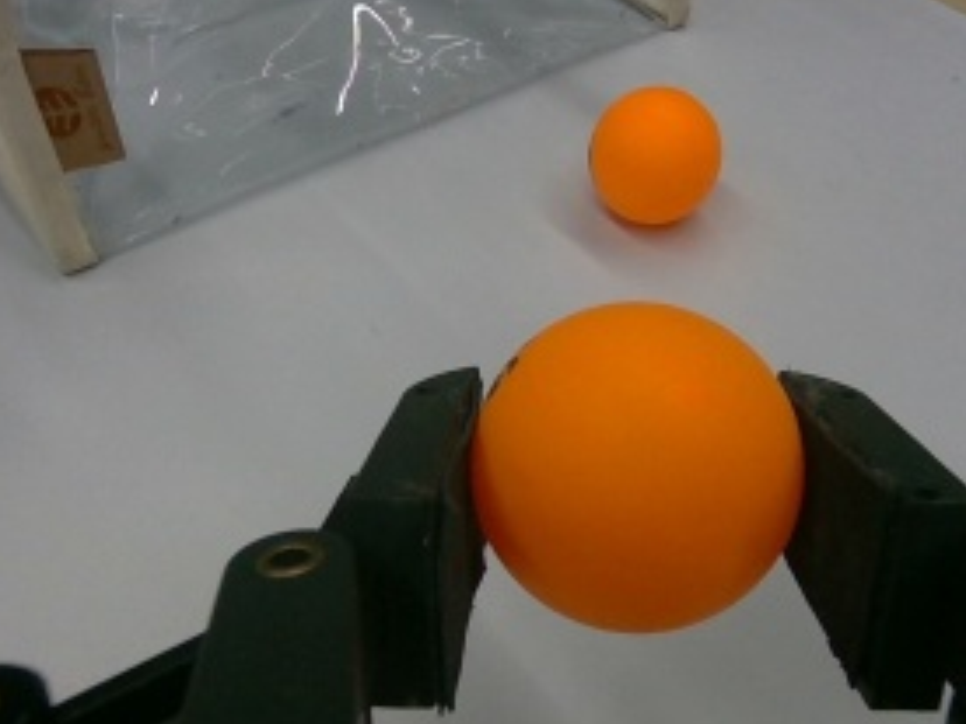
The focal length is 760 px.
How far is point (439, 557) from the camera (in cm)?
6.7
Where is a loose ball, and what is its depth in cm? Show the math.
Position in the image: (656, 155)
Edges: (656, 85), (656, 225)
Apparent size = 225 - 85 = 140 px
True size ≈ 4.0 cm
Depth = focal length * true size / apparent size = 760 * 4.0 / 140 = 21.7 cm
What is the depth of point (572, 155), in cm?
26.2
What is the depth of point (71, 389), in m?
0.196
